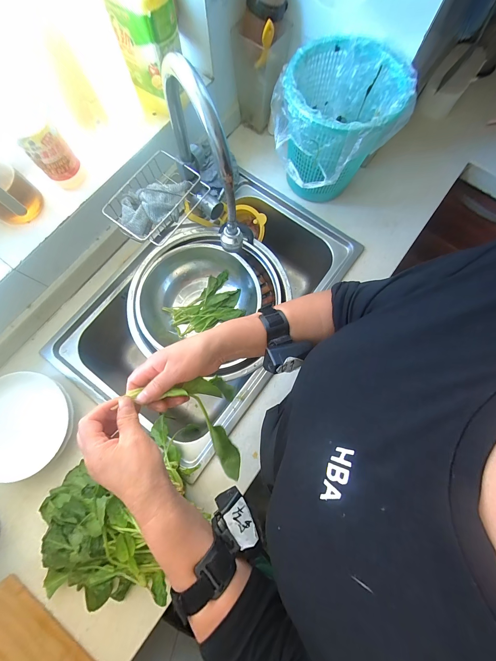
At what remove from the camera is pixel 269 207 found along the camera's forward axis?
68.3cm

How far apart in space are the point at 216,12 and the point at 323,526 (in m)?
0.820

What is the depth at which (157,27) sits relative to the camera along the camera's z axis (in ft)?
1.385

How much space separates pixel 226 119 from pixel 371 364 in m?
0.781

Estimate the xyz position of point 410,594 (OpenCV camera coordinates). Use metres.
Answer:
(0.091, 0.149, 0.144)

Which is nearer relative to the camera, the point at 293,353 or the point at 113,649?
the point at 293,353

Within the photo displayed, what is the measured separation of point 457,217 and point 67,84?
115.1 centimetres

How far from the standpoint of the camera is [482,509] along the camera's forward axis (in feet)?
0.434

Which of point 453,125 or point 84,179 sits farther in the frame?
point 453,125

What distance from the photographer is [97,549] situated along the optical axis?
16.01 inches

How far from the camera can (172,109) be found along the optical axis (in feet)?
1.353

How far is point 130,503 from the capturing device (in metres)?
0.245

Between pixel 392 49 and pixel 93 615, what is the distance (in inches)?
46.76

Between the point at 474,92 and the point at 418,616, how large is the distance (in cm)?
118.3

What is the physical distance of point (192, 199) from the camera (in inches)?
23.44

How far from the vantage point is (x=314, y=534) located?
0.201 meters

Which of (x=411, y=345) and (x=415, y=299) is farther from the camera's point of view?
(x=415, y=299)

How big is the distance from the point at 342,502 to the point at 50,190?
694mm

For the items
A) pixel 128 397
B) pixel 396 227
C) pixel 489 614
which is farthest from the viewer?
pixel 396 227

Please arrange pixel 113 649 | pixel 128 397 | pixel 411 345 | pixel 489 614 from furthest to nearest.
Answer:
pixel 113 649, pixel 128 397, pixel 411 345, pixel 489 614

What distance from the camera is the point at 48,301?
57.0 cm

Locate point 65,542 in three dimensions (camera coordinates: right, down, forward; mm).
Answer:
(-307, 357, 430)

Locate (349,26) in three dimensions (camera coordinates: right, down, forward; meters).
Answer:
(0.205, -0.617, 0.517)
